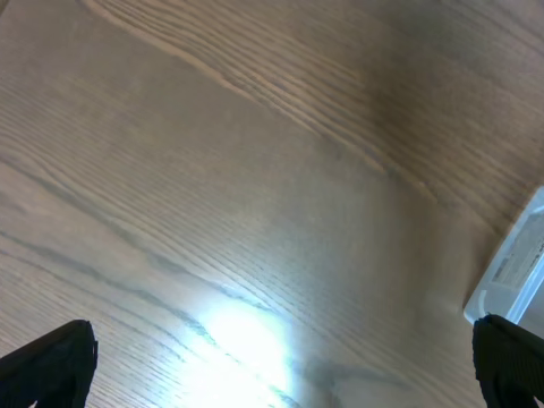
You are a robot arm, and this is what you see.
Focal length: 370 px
Query: How far are pixel (473,297) and pixel (519,95) from each other in mm? Leave out the unit.
Result: 219
Query: Can you tell how far pixel (243,47) is from the camera in mm? Leave out the unit.
Result: 397
Query: Tell me if pixel (519,95) is beyond 170 mm from the camera. Return a boolean.
Result: true
Query: Tell me the distance between the camera and pixel (287,176). Use mm. Leave out the unit.
Result: 388
Query: Roughly how far is pixel (243,47) from pixel (421,87) in the actual scene in mm? Leave out the unit.
Result: 195
Query: Has pixel (421,87) got more than 290 mm of space between it and the camera? Return a boolean.
Result: true
